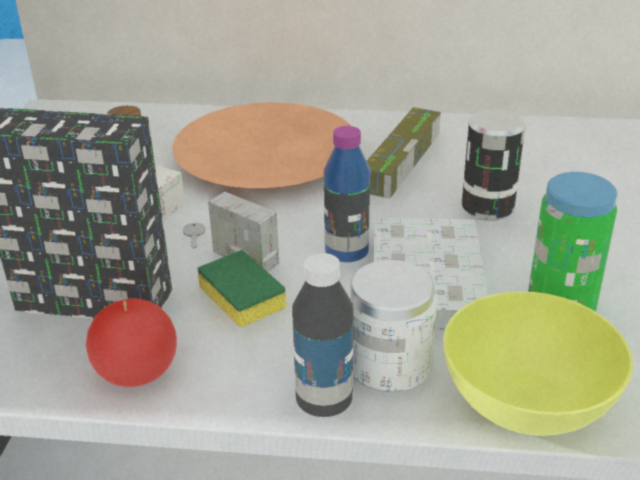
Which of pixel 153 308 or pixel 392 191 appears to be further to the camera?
pixel 392 191

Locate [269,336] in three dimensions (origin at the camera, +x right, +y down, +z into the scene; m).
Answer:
(-0.052, 0.099, 0.872)

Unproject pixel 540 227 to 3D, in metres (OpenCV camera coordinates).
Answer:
(0.217, -0.012, 0.841)

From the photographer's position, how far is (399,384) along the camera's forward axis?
79.0 cm

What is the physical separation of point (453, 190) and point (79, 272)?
493 millimetres

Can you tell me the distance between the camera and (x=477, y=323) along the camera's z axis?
2.679 ft

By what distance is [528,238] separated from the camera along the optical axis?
39.91 inches

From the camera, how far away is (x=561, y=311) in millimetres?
815

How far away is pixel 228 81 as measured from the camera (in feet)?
4.475

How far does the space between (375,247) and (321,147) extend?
0.291 m

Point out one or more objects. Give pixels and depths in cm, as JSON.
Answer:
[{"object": "bottle", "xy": [323, 339], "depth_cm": 72.5}, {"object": "box", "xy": [402, 150], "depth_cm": 112.6}]

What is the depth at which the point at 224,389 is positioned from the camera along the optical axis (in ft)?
2.653

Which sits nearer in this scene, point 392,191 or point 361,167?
point 361,167

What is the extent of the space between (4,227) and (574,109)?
2.871 ft

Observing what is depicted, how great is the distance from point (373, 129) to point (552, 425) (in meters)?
0.654

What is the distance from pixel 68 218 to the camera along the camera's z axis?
2.726 ft

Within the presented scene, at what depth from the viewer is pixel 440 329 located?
875 millimetres
